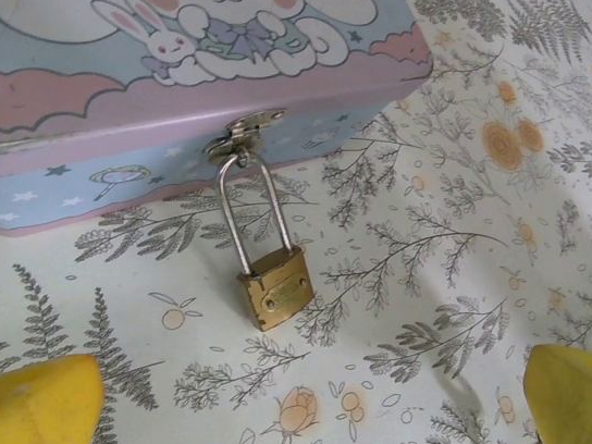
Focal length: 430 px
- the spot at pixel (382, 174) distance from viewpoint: 24.3 cm.
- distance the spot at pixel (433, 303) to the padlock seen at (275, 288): 10.3 cm.
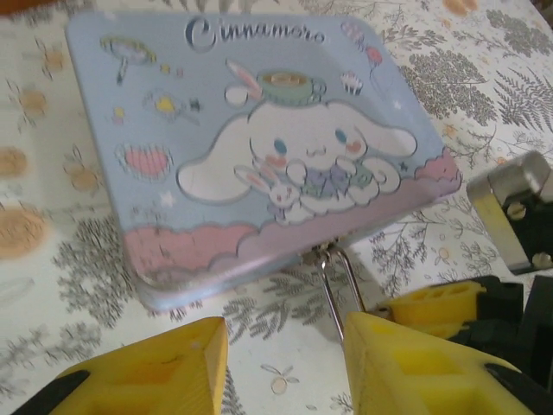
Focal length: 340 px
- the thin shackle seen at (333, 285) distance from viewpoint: 21.5 cm.
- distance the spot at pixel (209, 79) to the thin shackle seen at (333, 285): 14.1 cm.
